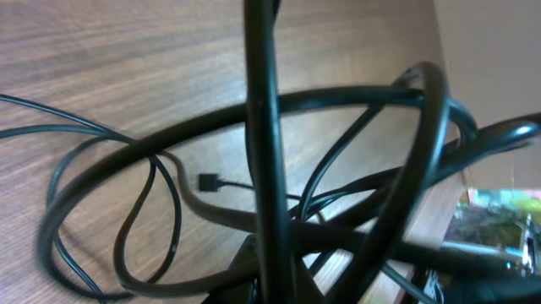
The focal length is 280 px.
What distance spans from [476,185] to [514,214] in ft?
5.52

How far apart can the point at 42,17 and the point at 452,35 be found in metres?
0.82

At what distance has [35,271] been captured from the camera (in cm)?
16.1

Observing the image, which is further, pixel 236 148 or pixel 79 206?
pixel 236 148

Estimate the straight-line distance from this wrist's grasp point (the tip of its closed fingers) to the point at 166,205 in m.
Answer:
0.14

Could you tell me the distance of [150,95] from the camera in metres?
0.21

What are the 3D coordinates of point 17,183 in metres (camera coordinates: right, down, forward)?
(-0.147, 0.018, 0.157)

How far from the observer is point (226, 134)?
0.25 meters

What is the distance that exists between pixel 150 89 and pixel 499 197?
262.2cm

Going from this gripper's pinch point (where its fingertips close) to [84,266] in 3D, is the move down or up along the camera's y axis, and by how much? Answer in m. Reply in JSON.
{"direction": "down", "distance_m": 0.040}

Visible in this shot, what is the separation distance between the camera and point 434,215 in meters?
0.62

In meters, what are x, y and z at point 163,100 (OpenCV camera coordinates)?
(-0.085, -0.042, 0.216)

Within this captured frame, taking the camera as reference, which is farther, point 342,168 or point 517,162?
point 517,162

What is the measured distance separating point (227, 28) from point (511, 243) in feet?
7.93

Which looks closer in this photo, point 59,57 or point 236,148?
point 59,57

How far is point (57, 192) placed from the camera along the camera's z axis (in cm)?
16.9

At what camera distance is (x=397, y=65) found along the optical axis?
51.6cm

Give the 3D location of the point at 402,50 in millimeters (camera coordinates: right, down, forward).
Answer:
(259, -202, 534)

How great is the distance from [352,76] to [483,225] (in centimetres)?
243.6

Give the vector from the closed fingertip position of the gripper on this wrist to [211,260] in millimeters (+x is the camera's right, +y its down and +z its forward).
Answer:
(-51, 60, 143)

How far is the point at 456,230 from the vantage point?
225.5 centimetres

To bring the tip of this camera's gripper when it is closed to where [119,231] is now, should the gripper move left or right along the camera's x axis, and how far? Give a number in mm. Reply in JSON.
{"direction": "left", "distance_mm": 105}

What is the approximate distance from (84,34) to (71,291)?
0.17 meters

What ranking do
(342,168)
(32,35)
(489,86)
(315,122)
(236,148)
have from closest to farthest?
(32,35)
(236,148)
(315,122)
(342,168)
(489,86)

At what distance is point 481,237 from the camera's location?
205.9cm

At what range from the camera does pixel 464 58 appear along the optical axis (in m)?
0.69

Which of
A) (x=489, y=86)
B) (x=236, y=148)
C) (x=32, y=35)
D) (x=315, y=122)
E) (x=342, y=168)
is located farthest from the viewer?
(x=489, y=86)
